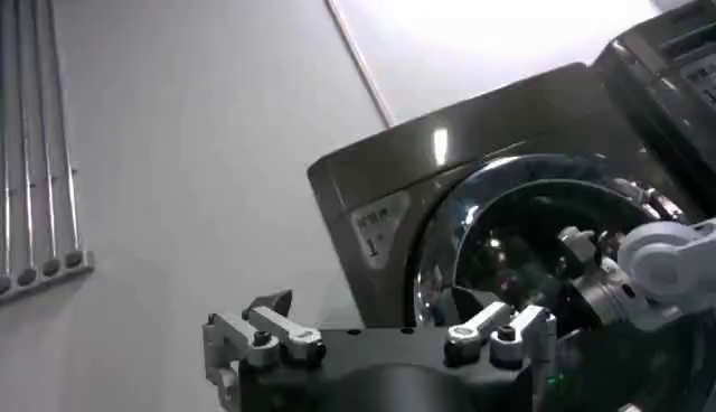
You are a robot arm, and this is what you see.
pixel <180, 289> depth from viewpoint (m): 1.4
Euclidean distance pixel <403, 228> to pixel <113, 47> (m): 2.0
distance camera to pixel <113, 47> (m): 1.9
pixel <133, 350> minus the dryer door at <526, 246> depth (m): 0.6
